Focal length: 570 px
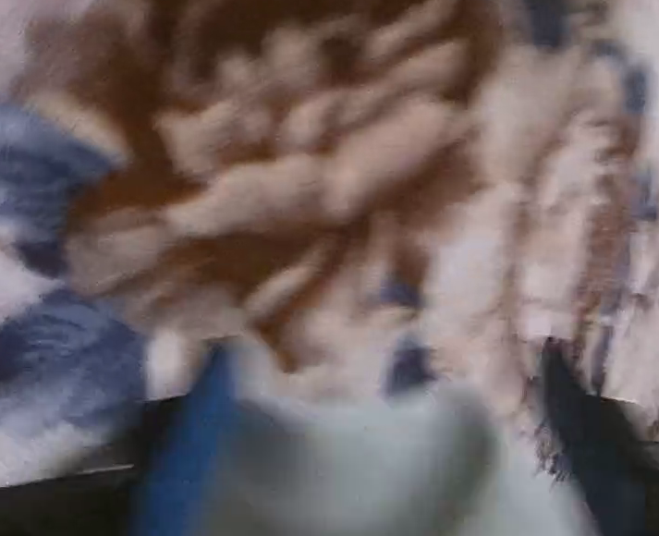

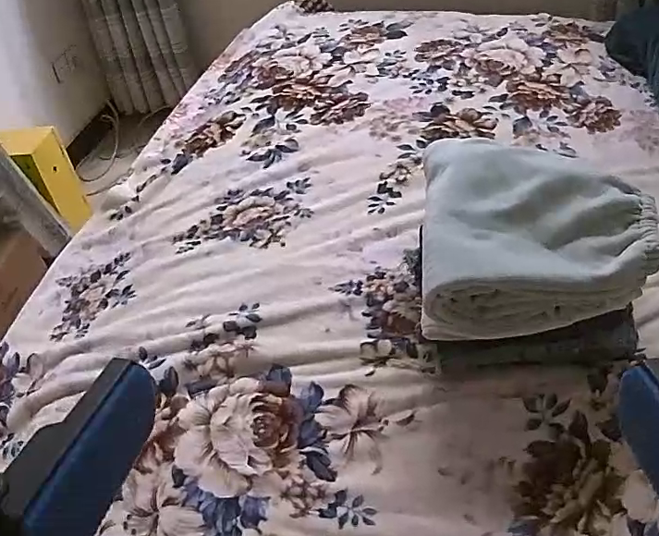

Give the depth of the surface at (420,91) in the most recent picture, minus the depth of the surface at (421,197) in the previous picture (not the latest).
111.1 centimeters
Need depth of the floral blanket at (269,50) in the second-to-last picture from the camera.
12.1 centimeters
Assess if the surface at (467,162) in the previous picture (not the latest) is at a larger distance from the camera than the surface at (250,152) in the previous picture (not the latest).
yep
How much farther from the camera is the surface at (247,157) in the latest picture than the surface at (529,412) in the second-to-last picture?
93.6 centimeters
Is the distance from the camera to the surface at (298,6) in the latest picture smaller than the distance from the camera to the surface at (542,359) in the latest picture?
nope
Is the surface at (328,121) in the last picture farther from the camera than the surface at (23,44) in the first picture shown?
yep
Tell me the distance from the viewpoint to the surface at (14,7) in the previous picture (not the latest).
8.3 centimeters
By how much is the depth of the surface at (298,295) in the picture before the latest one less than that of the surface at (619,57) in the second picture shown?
110.2 centimeters
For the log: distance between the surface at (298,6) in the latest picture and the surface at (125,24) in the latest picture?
92.3 centimeters
